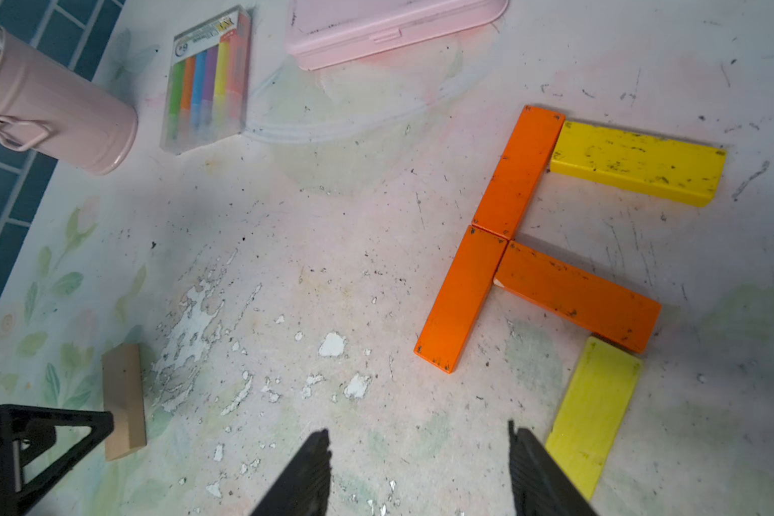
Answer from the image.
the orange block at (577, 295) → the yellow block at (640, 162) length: 8.6 centimeters
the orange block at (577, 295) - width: 3.0 centimeters
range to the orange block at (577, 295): 20.5 centimeters
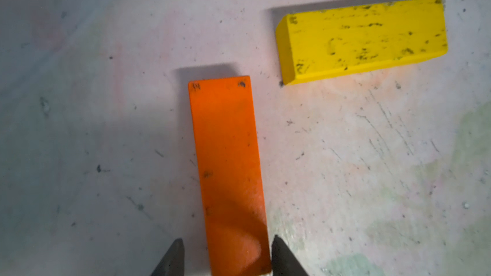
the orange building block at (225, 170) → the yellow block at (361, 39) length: 8.8 centimeters
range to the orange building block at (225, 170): 8.4 centimeters
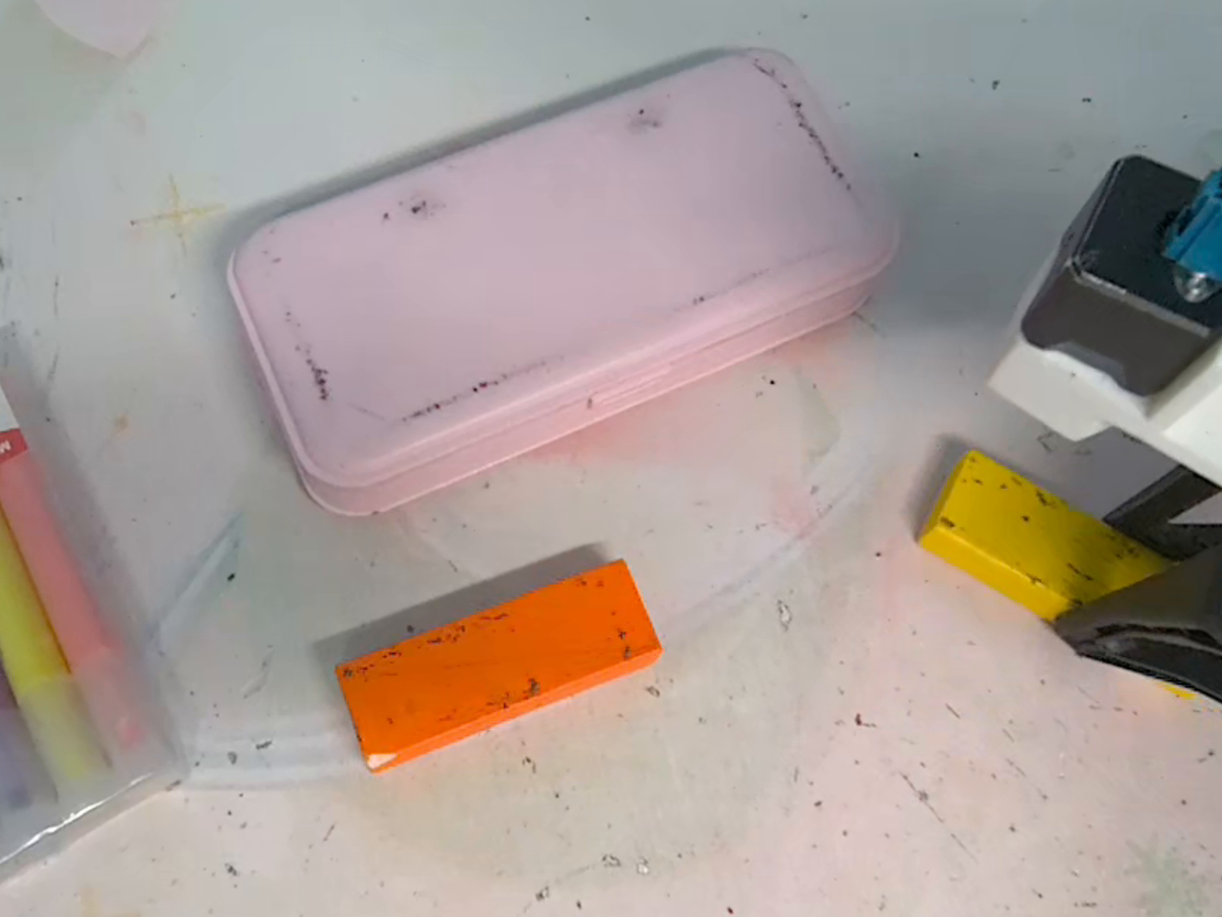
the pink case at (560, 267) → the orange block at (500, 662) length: 11.3 centimeters
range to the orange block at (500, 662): 28.6 centimeters
